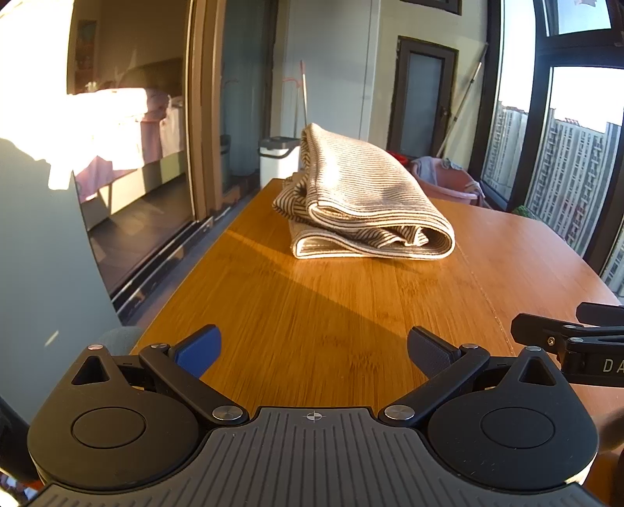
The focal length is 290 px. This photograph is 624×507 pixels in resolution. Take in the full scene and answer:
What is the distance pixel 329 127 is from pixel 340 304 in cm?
193.7

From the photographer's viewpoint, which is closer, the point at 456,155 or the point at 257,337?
the point at 257,337

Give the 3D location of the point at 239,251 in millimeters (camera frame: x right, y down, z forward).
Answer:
(-65, -6, 253)

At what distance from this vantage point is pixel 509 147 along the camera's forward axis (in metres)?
1.371

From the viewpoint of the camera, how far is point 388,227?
0.255 meters

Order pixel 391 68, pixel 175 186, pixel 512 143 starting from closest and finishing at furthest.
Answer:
pixel 512 143
pixel 391 68
pixel 175 186

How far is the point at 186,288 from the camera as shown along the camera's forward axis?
203mm

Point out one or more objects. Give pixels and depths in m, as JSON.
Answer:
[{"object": "striped garment", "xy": [363, 203], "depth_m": 0.250}]

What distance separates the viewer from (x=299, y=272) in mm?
231

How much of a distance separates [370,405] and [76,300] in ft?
2.182

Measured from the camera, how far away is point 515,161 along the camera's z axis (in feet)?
4.300

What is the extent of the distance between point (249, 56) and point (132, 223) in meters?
1.323

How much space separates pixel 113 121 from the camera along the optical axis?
1.082 meters

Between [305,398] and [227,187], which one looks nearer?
[305,398]

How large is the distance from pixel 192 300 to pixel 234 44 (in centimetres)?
207.2

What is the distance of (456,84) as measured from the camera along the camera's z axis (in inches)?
61.88

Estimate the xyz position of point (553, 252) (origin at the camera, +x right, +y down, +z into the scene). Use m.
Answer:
(0.351, -0.008, 0.314)

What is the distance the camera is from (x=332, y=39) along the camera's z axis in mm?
1556
